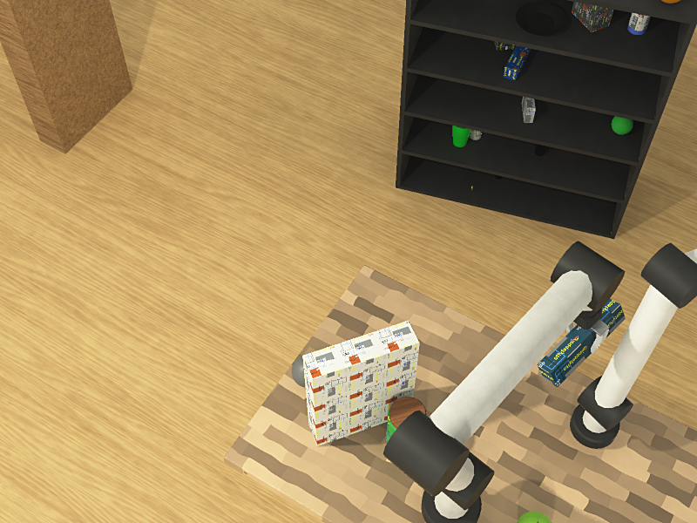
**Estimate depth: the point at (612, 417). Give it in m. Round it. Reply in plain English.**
I'd estimate 1.7 m.

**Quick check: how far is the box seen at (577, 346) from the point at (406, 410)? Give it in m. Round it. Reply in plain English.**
~0.4 m

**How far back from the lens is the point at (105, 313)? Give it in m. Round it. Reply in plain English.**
3.1 m or so.

